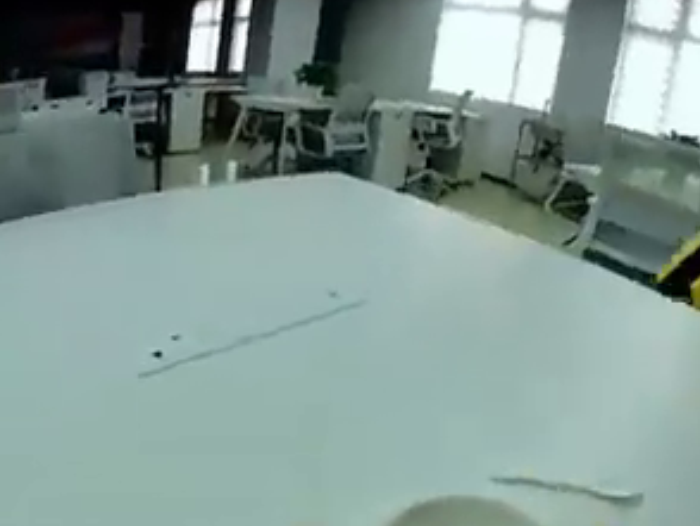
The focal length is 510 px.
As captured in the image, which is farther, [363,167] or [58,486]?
[363,167]

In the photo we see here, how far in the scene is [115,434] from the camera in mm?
345

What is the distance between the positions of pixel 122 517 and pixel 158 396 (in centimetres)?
13.3

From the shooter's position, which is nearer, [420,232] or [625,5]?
[420,232]

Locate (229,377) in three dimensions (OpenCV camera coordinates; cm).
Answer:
(-10.8, 9.9, 43.0)

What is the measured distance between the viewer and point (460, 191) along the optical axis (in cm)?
442.4

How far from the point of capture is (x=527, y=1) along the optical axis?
14.146ft

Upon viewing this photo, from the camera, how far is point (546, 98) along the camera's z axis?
4410 millimetres

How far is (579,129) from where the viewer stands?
4157 millimetres

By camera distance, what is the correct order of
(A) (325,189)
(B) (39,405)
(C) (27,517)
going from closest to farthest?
(C) (27,517) → (B) (39,405) → (A) (325,189)

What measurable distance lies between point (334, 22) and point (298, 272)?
6.145 meters

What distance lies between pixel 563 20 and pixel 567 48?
12.65 inches

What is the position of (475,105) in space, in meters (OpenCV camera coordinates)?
(1.260, -1.652, 4.945)

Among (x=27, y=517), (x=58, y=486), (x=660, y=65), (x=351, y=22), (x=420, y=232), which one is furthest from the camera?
(x=351, y=22)

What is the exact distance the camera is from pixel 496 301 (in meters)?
0.633

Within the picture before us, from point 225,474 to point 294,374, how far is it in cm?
13.4

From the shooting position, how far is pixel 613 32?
3.710m

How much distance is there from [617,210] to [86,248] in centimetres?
173.2

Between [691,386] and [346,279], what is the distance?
44.8 centimetres

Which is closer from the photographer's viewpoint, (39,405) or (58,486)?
(58,486)

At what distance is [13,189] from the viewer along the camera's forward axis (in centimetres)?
85.9

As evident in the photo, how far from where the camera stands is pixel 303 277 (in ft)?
2.116

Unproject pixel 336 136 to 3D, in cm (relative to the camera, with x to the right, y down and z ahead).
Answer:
(-11.3, -97.8, 382.7)
